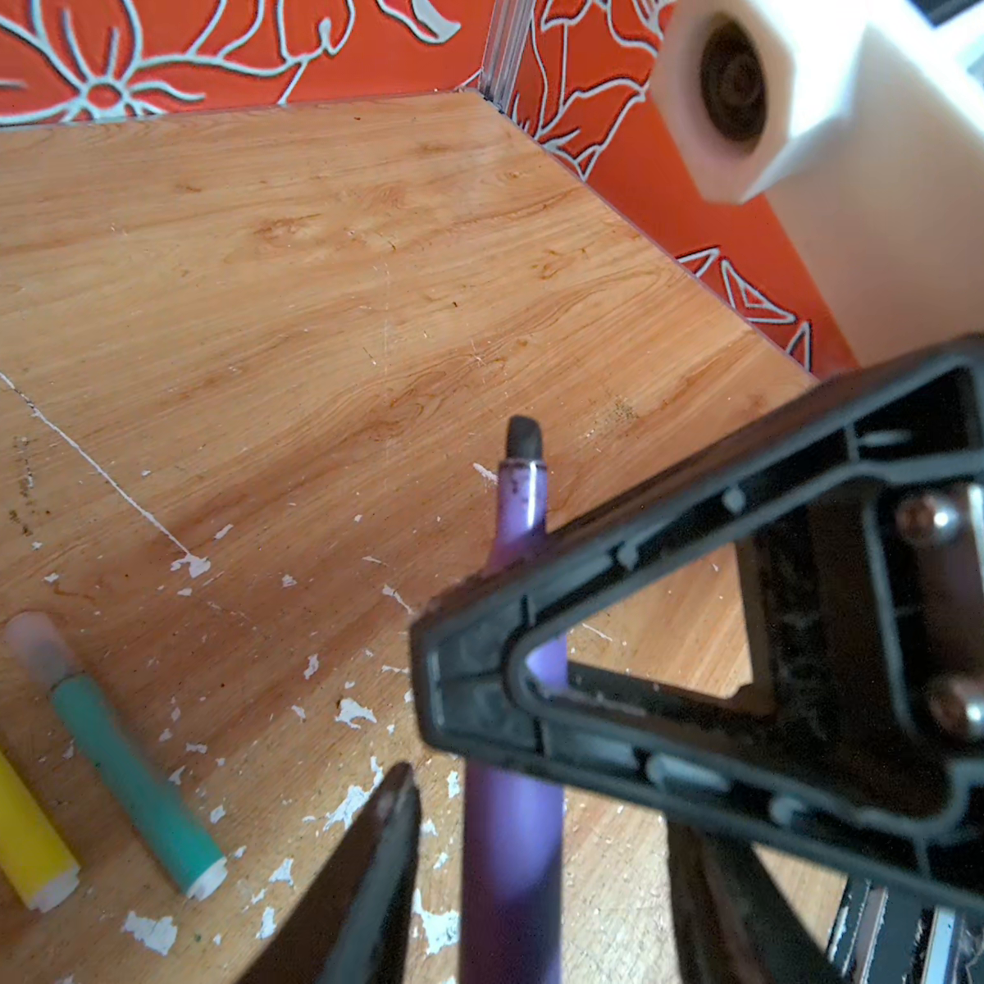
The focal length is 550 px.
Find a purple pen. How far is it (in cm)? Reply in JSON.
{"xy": [512, 804], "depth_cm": 8.1}
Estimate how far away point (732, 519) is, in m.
0.074
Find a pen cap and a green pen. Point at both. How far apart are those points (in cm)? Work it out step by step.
Pen cap: at (37, 644), depth ~ 23.0 cm
Green pen: at (184, 849), depth ~ 21.1 cm
Gap across the image ~ 10.0 cm
Depth gap = 23.0 - 21.1 = 1.9 cm
Straight-line distance = sqrt(gap across the image**2 + depth gap**2) = sqrt(10.0**2 + 1.9**2) = 10.2 cm
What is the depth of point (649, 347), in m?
0.512
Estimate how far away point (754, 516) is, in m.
0.073
